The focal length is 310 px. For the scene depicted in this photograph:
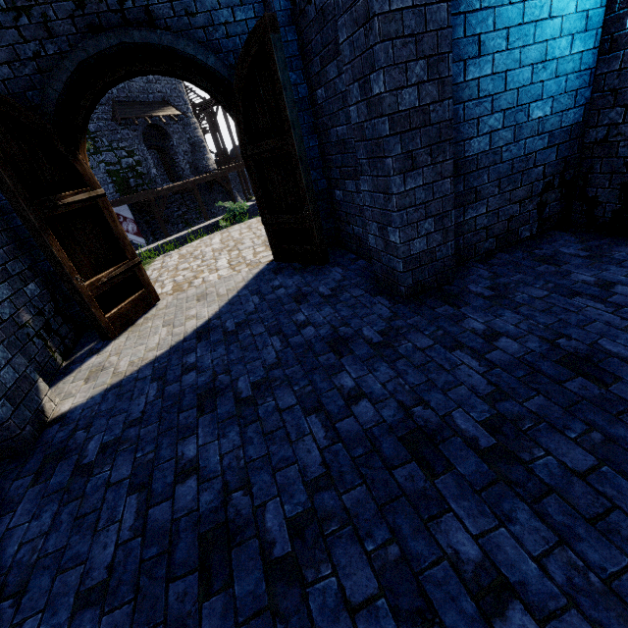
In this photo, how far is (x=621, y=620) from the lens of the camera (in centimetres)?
134

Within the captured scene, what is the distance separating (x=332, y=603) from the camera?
5.25 feet

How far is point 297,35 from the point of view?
486 cm

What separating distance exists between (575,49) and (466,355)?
4029 mm

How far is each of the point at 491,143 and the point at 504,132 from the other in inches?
8.6

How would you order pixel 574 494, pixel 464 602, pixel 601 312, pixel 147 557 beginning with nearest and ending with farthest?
pixel 464 602 → pixel 574 494 → pixel 147 557 → pixel 601 312

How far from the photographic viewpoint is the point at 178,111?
81.1 feet

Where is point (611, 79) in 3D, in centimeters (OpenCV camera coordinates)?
(353, -277, 372)

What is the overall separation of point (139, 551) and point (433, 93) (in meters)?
4.53

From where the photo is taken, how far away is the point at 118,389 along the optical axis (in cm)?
378

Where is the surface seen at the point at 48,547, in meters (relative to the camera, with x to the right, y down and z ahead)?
(-1.88, 1.65, 2.22)

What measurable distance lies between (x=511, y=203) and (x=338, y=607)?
192 inches

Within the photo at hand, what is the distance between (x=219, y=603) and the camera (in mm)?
1710

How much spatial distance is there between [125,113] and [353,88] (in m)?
24.7

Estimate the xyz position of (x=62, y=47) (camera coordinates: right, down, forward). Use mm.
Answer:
(-3554, -3762, 4434)

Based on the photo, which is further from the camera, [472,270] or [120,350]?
[120,350]

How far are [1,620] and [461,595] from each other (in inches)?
105

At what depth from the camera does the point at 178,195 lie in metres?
25.1

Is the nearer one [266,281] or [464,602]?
[464,602]

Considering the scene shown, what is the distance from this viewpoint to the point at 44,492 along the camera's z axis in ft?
8.74

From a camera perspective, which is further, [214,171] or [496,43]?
[214,171]

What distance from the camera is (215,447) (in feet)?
8.71

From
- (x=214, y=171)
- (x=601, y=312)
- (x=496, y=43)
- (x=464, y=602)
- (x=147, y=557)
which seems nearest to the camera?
(x=464, y=602)
